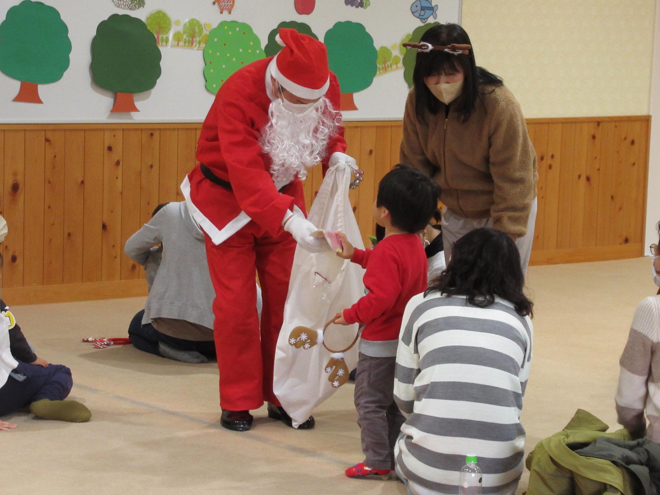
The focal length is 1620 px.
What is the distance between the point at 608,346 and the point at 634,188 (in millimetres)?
4682

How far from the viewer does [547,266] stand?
445 inches

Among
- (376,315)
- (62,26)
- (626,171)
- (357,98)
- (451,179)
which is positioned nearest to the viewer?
(376,315)

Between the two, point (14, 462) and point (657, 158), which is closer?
point (14, 462)

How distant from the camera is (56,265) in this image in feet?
28.2

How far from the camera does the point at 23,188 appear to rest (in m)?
8.32

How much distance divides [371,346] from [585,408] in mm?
1578

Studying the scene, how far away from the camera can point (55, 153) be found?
27.7ft

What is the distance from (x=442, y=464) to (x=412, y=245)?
0.83 m

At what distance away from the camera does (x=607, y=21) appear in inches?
450

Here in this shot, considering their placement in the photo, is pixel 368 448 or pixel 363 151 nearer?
pixel 368 448

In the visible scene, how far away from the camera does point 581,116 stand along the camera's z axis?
1141 centimetres

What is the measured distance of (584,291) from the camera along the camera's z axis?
9.81 meters

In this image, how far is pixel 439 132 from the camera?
5.24m

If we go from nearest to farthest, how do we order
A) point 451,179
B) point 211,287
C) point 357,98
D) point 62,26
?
point 451,179 < point 211,287 < point 62,26 < point 357,98

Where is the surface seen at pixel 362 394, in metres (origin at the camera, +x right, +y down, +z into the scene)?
(0.09, 0.42, 4.61)

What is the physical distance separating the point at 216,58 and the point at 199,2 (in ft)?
1.06

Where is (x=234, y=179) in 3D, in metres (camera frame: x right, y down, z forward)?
(-0.30, -0.21, 4.98)

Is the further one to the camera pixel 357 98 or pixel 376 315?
pixel 357 98

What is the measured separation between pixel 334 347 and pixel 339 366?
209mm

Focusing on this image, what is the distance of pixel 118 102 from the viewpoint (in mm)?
8532

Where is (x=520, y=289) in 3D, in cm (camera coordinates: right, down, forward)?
(49, 11, 416)

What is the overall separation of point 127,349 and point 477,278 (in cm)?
337
